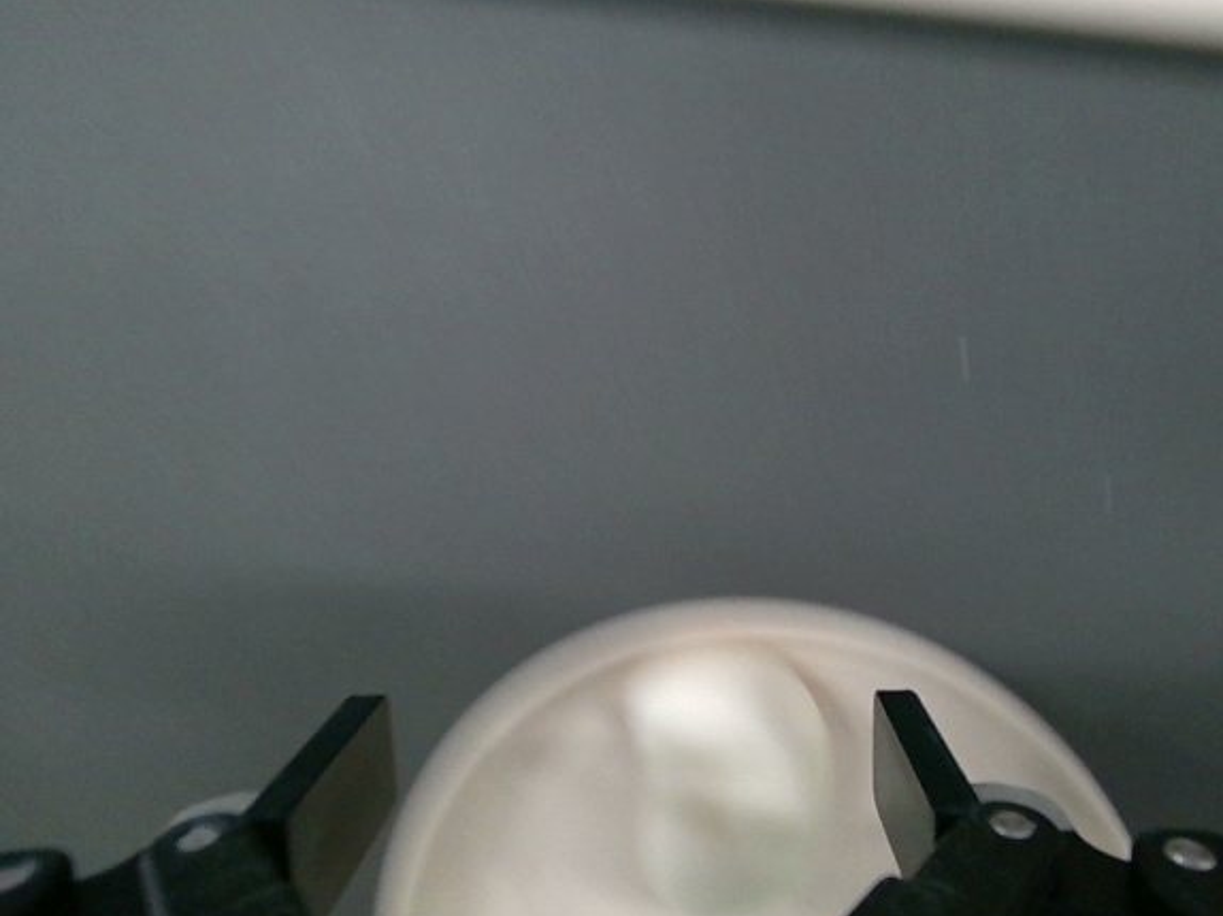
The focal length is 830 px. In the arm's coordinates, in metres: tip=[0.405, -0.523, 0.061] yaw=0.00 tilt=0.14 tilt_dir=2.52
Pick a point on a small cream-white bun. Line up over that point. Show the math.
Small cream-white bun: pixel (725, 778)
Going straight down, the gripper lands at: (676, 663)
Error right in the image ≈ 0.013 m
Error up in the image ≈ -0.032 m
Image right, in the arm's axes = (cos(yaw), sin(yaw)) = (cos(0.00), sin(0.00)) = (1.000, 0.000)
Image up, in the arm's axes = (-sin(yaw), cos(yaw)) = (0.000, 1.000)
Move = error right × image right + error up × image up = 0.013 × (1.000, 0.000) + (-0.032) × (0.000, 1.000) = (0.013, -0.032) m
New position = tip + move = (0.405, -0.523) + (0.013, -0.032) = (0.418, -0.555) m
Distance to move = √(0.013² + (-0.032)²) = 0.035 m
Lined up before moving (within 0.02 m)? 0.035 ≥ 0.02, so no
